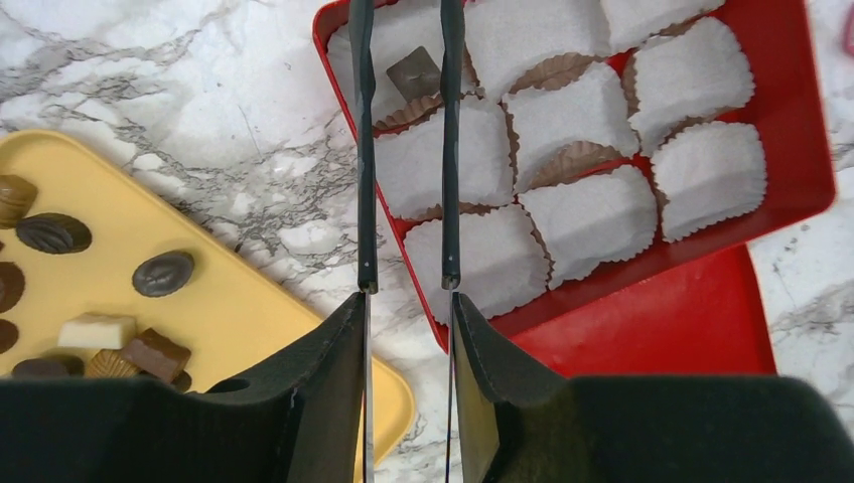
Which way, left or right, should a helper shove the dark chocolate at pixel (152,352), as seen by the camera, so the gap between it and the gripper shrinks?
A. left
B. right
B
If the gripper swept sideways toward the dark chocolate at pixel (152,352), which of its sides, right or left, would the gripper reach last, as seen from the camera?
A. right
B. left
B
